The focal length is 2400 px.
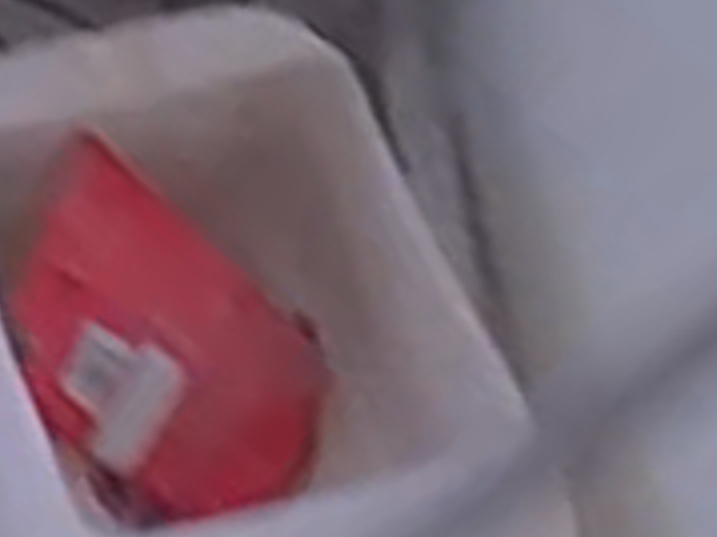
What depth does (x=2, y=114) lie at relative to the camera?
4.410ft

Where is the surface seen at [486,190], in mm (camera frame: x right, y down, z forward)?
(82, -51, 1575)

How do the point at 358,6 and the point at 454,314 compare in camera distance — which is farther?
the point at 358,6

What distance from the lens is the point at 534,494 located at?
4.024 feet

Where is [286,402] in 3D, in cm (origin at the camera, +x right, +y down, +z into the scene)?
(-4.1, 7.6, 136.0)

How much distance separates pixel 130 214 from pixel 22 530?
19.6cm

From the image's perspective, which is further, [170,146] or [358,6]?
[358,6]

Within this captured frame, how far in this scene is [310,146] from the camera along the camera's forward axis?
4.535 ft

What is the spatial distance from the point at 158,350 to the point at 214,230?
0.090 meters

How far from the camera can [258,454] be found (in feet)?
4.366

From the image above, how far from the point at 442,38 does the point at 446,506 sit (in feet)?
1.712

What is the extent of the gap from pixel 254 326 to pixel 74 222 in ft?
0.429

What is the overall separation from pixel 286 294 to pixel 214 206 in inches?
2.67

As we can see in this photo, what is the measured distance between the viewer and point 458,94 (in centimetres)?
158.0

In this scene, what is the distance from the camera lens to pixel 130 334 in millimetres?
1351

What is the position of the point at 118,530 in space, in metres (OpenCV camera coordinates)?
(-0.130, 0.143, 1.302)

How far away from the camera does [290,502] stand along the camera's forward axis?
1.285 meters

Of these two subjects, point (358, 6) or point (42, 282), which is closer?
point (42, 282)

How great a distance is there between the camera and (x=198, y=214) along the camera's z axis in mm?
1411

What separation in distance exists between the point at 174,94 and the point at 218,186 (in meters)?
0.060

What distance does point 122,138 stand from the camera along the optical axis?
1.404 m
